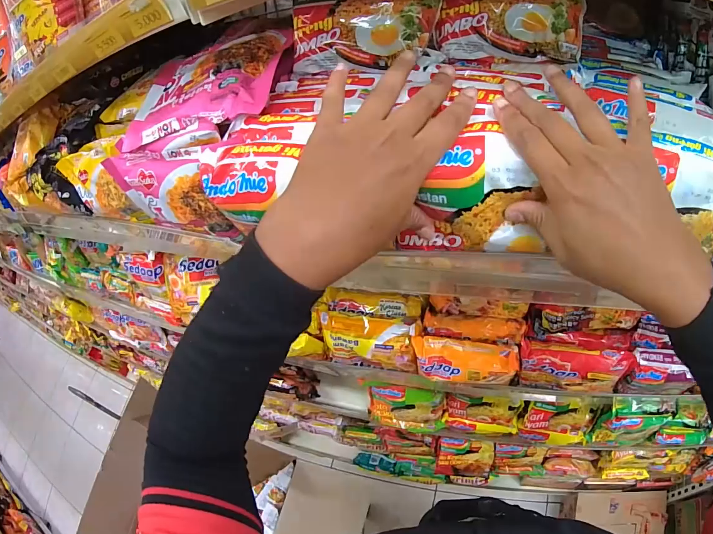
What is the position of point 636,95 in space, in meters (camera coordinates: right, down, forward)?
(0.170, -0.111, 0.177)

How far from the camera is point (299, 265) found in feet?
0.627

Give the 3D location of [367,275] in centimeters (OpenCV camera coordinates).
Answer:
(1.1, 0.9, 36.8)

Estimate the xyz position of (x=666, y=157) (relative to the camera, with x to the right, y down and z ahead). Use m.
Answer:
(0.195, -0.073, 0.181)

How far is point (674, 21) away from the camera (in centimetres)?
24.3

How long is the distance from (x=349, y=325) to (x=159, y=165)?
28.6 cm

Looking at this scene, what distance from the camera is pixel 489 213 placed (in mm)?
237

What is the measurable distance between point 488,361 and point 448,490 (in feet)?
3.614

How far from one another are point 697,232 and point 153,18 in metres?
0.433

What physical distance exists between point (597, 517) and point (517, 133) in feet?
3.945

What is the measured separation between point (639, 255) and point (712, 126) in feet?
0.543

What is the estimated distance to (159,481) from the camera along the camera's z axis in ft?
0.730

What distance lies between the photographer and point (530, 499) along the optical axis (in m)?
1.108

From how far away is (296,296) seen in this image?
0.200m

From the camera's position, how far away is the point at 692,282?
14.5 cm

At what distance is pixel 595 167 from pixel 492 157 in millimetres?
64

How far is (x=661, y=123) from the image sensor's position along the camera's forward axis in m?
0.205

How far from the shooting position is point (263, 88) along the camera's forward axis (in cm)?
30.6
